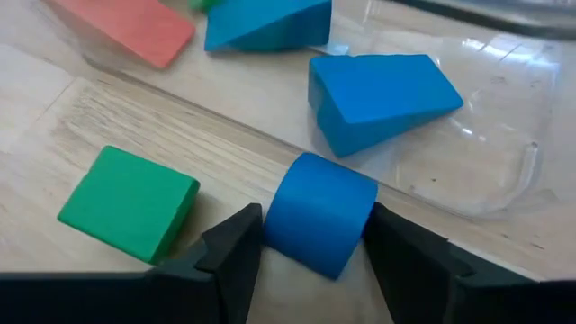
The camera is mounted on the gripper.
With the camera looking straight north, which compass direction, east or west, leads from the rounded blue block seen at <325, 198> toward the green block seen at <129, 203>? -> west
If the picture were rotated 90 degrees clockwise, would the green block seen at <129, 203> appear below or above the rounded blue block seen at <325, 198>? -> above
